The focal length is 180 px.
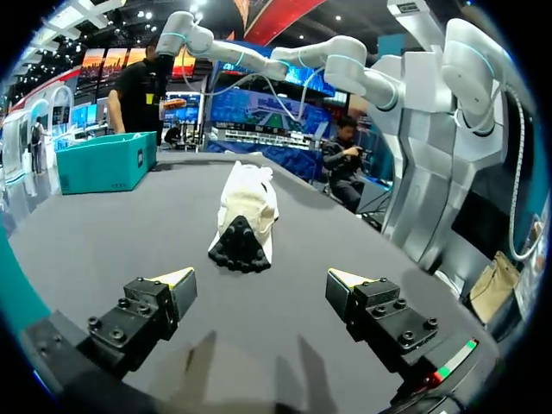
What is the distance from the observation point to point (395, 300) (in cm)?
6.2

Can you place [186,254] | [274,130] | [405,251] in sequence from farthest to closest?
[274,130] > [405,251] > [186,254]

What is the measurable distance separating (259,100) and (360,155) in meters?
1.61

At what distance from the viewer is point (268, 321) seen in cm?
17.1

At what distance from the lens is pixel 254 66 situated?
2.062 ft

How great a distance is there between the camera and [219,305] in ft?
0.59

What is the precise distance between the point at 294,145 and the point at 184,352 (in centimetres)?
292.4

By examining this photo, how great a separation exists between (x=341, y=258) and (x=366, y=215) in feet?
2.97

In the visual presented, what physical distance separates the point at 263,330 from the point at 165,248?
0.19m

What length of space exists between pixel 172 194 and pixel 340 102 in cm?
442.2

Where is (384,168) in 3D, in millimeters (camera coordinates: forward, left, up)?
(1913, -1405, 472)

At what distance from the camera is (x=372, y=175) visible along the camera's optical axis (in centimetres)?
207.5

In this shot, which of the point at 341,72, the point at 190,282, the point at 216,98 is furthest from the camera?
the point at 216,98

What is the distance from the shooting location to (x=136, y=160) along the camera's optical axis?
1.366ft

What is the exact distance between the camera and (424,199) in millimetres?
480

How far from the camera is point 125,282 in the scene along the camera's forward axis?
0.536 ft

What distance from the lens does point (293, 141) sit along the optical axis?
2747mm

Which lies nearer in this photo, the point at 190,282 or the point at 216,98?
the point at 190,282

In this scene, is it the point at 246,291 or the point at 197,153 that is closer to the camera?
the point at 246,291

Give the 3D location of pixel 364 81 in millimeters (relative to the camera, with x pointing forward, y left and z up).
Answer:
(413, -292, 390)

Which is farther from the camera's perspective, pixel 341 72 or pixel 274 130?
pixel 274 130

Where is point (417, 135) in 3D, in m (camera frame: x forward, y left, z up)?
(0.403, -0.460, 0.223)

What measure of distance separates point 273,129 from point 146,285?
2782 mm
